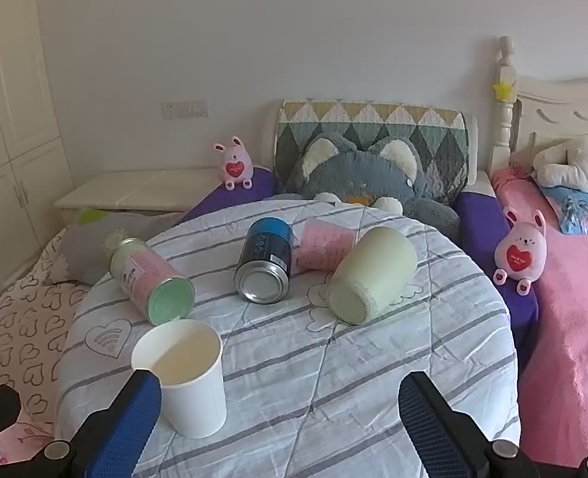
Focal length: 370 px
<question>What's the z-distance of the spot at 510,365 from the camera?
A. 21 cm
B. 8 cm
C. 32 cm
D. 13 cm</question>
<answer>C. 32 cm</answer>
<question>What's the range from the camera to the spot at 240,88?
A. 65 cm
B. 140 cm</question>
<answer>B. 140 cm</answer>
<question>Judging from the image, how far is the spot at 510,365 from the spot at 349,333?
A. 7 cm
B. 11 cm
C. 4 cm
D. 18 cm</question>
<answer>D. 18 cm</answer>
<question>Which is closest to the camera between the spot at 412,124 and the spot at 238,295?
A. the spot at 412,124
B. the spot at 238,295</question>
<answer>B. the spot at 238,295</answer>
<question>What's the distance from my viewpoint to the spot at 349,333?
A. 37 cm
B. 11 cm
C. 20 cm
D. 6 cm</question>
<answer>A. 37 cm</answer>
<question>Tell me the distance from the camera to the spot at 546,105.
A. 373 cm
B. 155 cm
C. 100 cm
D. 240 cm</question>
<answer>C. 100 cm</answer>
